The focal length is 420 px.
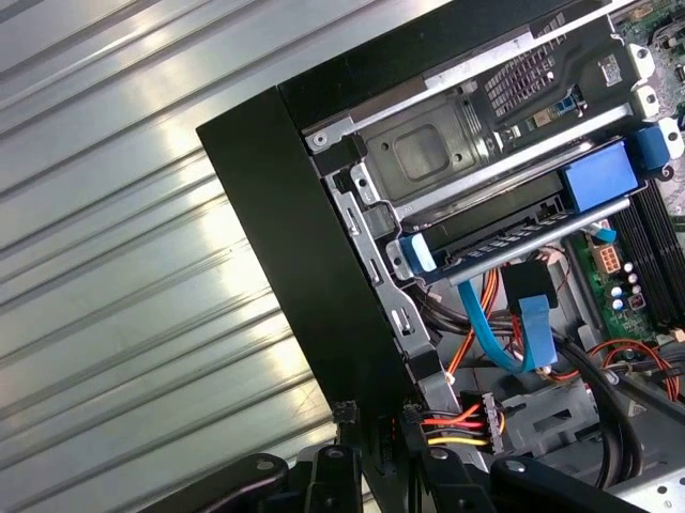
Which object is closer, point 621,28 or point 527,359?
point 527,359

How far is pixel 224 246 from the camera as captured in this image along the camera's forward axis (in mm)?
340

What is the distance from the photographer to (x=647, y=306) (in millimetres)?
322

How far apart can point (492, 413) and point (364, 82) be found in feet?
0.464

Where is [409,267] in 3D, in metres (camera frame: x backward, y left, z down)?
(-0.180, -0.029, 0.003)

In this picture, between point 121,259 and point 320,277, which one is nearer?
point 320,277

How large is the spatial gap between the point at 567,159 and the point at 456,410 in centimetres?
11.7

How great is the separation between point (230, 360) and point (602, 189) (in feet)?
0.945

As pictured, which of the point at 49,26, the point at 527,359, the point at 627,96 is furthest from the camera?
the point at 49,26

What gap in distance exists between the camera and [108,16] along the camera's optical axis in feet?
1.053

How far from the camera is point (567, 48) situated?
0.198 metres

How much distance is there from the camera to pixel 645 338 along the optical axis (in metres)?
0.326

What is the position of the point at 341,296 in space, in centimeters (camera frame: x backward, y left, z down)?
(-16.6, 0.0, 1.4)

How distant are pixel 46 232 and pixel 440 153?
322mm

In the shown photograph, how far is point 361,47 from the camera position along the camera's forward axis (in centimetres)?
15.4

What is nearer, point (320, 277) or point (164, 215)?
point (320, 277)

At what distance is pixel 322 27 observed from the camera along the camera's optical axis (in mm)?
320

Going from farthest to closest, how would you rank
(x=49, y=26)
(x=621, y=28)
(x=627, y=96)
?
(x=49, y=26) > (x=621, y=28) > (x=627, y=96)

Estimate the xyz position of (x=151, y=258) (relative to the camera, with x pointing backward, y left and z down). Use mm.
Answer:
(-341, 155, -3)

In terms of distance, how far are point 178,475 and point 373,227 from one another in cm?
30.5

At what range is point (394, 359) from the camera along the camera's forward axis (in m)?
0.168

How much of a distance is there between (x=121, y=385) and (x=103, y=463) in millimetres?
72

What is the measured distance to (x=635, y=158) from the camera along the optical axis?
0.176 m
